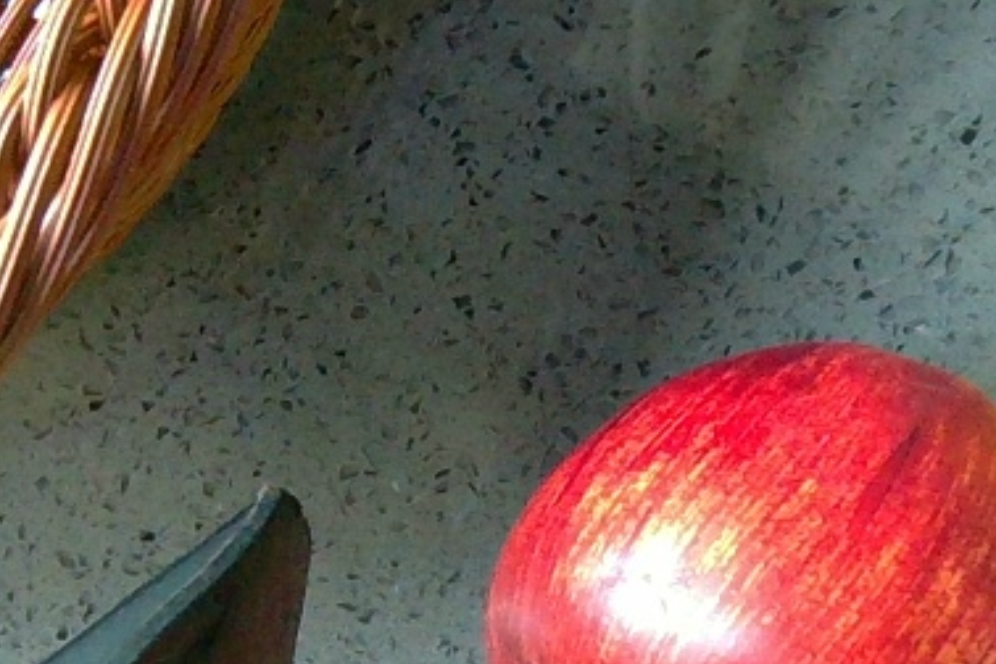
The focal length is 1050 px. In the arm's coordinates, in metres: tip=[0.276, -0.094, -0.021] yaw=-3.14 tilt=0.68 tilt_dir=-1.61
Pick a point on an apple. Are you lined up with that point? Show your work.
Apple: at (815, 636)
Spot straight below the gripper: (720, 527)
Error right in the image ~ 0.008 m
Error up in the image ~ -0.009 m
Image right, in the arm's axes = (cos(yaw), sin(yaw)) = (cos(-3.14), sin(-3.14)) = (-1.000, -0.002)
Image up, in the arm's axes = (-sin(yaw), cos(yaw)) = (0.002, -1.000)
Move = error right * image right + error up * image up = 0.008 * (-1.000, -0.002) + (-0.009) * (0.002, -1.000) = (-0.008, 0.009) m
New position = tip + move = (0.276, -0.094) + (-0.008, 0.009) = (0.268, -0.085) m
Distance to move = sqrt((-0.008)**2 + 0.009**2) = 0.012 m
Lined up (within 0.02 m)? 0.012 < 0.02, so yes
